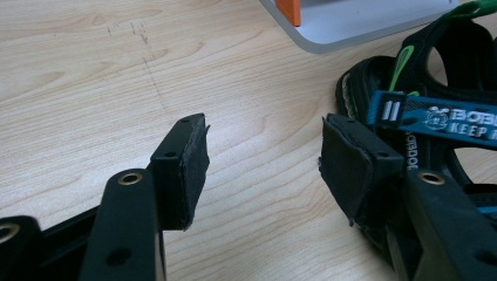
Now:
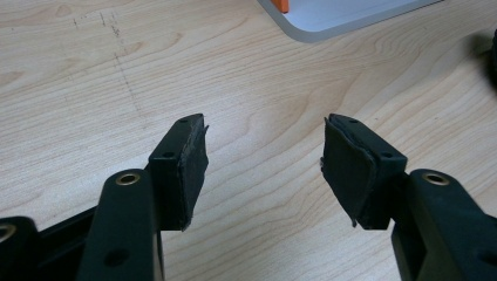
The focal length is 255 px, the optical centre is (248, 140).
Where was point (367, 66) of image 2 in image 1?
hidden
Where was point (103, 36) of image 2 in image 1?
[133, 43]
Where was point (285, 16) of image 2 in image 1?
[297, 30]
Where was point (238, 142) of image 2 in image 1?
[255, 139]
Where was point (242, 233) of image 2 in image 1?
[258, 219]
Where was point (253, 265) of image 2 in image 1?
[269, 248]
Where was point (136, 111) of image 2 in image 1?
[163, 109]
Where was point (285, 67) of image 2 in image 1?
[297, 74]
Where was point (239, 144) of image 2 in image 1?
[256, 141]
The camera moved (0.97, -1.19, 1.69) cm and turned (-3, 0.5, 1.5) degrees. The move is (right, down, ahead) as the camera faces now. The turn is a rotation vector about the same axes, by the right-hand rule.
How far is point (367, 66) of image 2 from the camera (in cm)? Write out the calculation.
In image 1: hidden, so can't triangulate
Depth ≈ 22.6 cm
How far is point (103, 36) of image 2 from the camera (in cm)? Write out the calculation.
In image 1: (133, 43)
Lens distortion: small
Corrected for the turn = (133, 43) rotated by (3, -0.5, -1.5) degrees = (125, 30)
Parallax in x = 125 − 103 = 22 px
Pixels from centre = 125 − 248 = -123 px
Depth = (focal length × move right − pixels from centre × move ahead) ÷ parallax = (255 × 0.97 − (-123) × 1.69) ÷ 22 = (247.35 − (-207.87)) ÷ 22 = 455.22 ÷ 22 = 20.7 cm
